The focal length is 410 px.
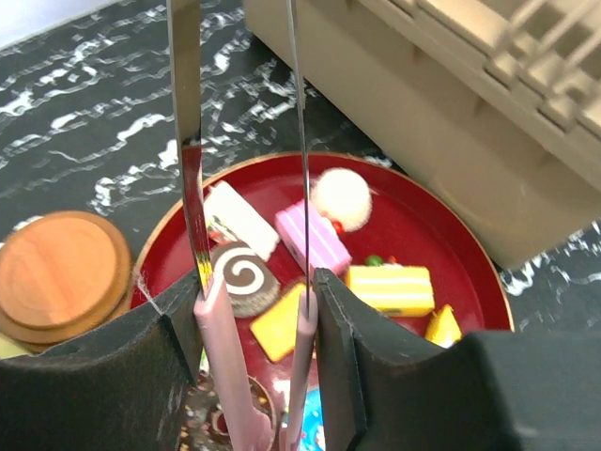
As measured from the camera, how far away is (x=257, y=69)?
1.556ft

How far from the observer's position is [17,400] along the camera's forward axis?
4.1 centimetres

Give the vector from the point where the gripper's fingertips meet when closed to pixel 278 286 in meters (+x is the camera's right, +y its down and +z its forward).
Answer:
(-0.002, 0.028, 0.168)

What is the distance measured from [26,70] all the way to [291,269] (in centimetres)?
38.5

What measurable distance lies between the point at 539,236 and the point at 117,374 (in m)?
0.323

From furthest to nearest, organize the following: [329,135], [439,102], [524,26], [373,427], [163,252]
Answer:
[329,135] > [163,252] > [439,102] > [524,26] > [373,427]

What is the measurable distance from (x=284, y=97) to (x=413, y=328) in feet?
0.919

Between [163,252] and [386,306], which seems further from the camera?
[163,252]

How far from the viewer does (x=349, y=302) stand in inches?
4.19

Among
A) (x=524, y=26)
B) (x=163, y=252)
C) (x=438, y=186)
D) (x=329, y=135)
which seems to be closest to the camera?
(x=524, y=26)

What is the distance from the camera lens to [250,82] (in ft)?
1.521

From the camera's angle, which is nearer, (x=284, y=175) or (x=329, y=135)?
(x=284, y=175)

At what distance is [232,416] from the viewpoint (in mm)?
133

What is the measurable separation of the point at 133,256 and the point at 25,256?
0.082 metres

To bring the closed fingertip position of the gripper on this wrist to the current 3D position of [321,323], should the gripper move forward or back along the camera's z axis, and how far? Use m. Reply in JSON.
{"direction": "back", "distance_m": 0.035}

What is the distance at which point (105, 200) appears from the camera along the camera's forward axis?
37.7cm

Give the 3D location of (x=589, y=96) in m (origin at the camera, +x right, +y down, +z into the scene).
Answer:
(0.147, -0.066, 0.214)

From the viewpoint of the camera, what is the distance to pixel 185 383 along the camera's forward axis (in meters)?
0.107

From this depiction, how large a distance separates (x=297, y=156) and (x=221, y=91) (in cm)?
13.8

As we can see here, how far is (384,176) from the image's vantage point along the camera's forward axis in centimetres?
38.8

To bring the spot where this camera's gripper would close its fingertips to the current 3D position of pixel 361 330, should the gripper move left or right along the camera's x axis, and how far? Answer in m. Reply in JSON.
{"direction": "right", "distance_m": 0.028}

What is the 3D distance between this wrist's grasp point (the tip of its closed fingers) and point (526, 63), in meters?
0.192

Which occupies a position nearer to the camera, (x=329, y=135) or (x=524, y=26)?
(x=524, y=26)

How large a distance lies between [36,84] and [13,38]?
0.332ft

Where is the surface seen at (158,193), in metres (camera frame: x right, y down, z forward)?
(-0.137, -0.031, 0.385)

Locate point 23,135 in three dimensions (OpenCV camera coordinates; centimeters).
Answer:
(-28.7, -9.3, 40.5)

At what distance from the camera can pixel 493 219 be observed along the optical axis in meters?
0.338
